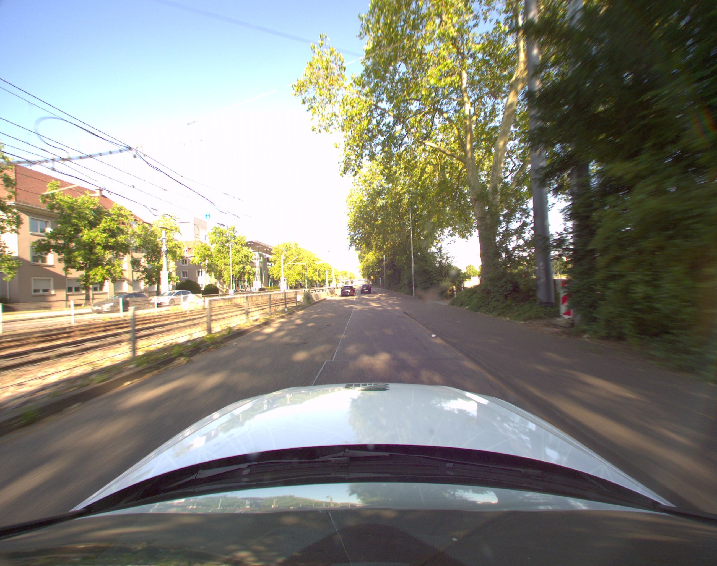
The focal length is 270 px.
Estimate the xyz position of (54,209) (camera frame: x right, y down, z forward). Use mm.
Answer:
(-33928, -7780, 29411)

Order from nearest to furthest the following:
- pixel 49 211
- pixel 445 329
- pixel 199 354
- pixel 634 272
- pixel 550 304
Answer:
pixel 634 272 < pixel 199 354 < pixel 445 329 < pixel 550 304 < pixel 49 211

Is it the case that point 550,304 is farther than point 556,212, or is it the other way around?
point 550,304

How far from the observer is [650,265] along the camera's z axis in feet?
12.6

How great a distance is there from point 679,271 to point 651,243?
2.68 feet

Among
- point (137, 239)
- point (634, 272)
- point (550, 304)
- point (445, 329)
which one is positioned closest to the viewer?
point (634, 272)

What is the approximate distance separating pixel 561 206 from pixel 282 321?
33.7 ft

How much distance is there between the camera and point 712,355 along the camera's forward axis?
10.9 ft

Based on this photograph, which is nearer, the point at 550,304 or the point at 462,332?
the point at 462,332

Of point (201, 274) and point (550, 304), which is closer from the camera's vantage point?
point (550, 304)

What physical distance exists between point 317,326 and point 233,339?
303 centimetres

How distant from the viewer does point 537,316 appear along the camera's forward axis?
858 centimetres

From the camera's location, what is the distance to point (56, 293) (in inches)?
1331

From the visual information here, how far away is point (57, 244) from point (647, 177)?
4732 centimetres

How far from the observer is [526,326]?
7782 mm

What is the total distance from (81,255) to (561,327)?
4242cm

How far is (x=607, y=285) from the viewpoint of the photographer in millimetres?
4619

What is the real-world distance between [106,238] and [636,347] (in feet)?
147

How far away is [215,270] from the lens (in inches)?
2396

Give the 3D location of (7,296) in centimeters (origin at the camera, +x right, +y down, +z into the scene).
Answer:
(-3888, 161, 2926)

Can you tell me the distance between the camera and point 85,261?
1180 inches

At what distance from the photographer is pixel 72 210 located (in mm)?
30115

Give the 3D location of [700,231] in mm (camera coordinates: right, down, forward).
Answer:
(3755, -553, 2986)
